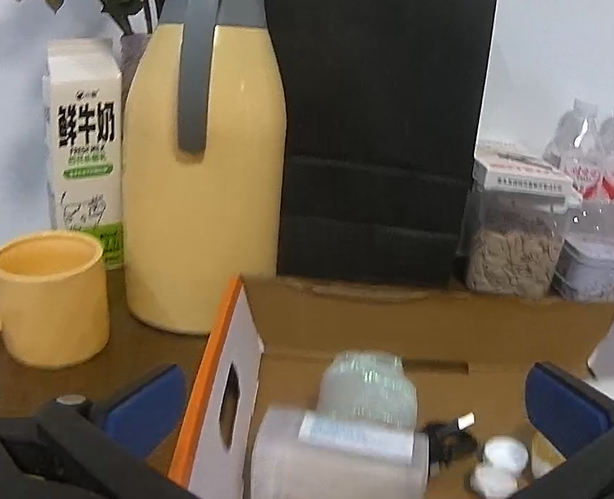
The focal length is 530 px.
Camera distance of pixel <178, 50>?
0.370 m
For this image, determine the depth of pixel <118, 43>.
0.500 m
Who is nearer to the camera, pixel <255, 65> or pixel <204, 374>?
Pixel <204, 374>
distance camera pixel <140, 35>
0.485 m
